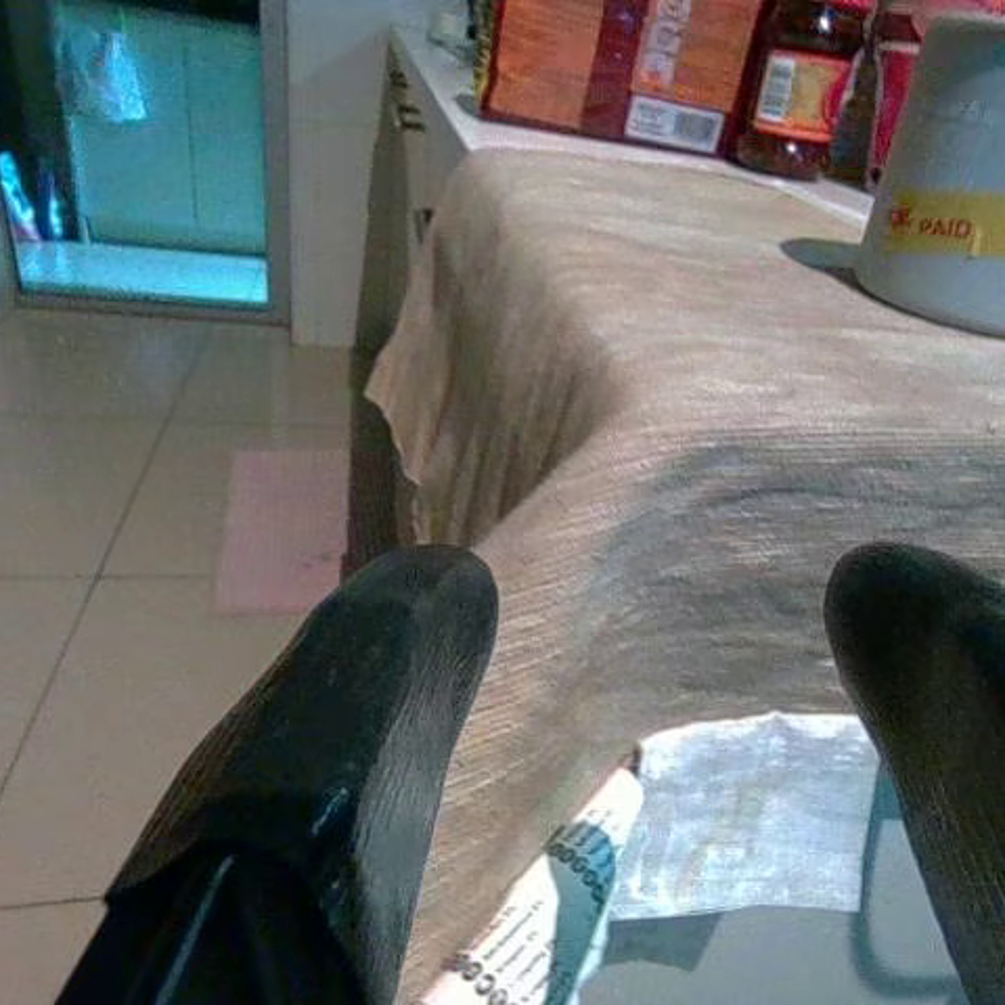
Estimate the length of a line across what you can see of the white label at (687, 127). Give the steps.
Real size ≈ 6.7 cm
Endpoints: (629, 115), (720, 134)
Apparent size = √((720 − 629)² + (134 − 115)²) = 93 px
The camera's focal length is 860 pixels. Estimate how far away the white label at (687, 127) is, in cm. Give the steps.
Distance from the camera = focal length × real size / apparent size = 860 × 6.7 / 93 = 62.0 cm
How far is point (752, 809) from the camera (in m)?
0.240
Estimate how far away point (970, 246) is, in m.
0.259
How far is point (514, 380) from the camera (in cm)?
26.1
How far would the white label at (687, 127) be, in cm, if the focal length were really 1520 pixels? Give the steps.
Distance from the camera = focal length × real size / apparent size = 1520 × 6.7 / 93 = 109.5 cm
